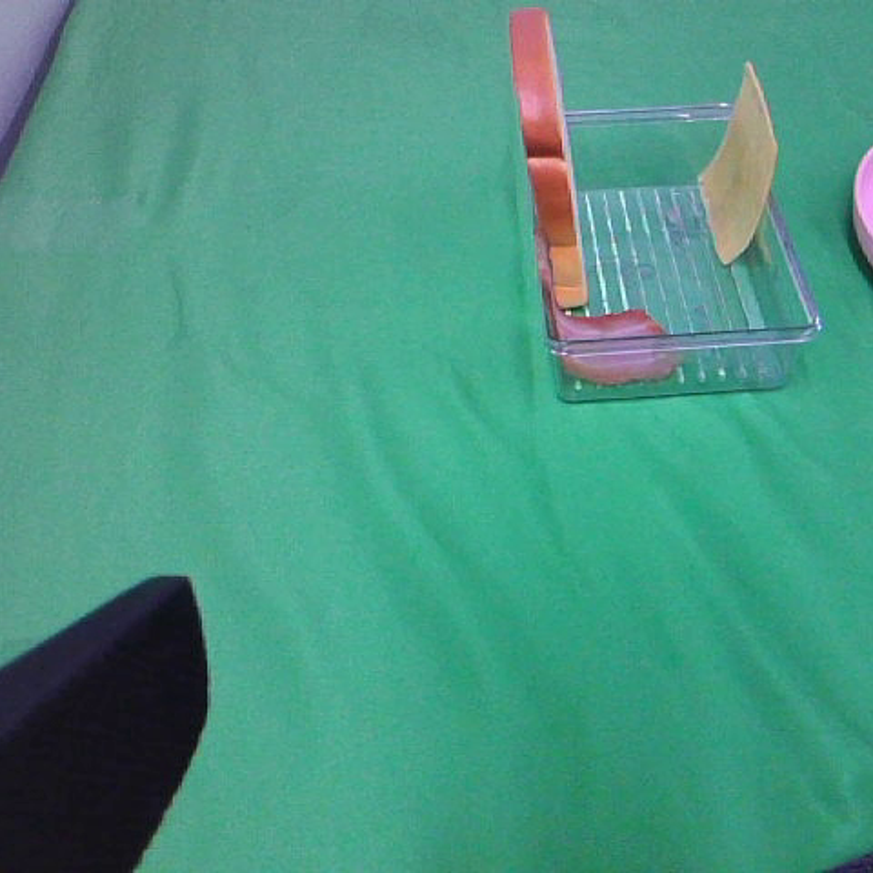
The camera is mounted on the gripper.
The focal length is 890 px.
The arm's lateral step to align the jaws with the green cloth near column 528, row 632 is 1.2 centimetres to the left.
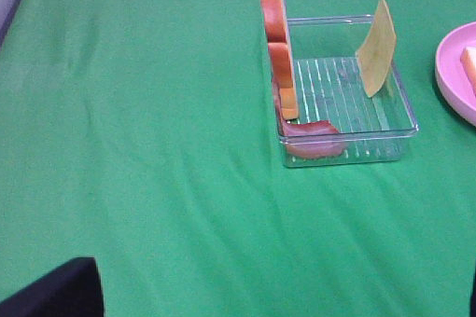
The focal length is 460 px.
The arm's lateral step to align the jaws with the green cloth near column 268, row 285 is 1.2 centimetres to the left.
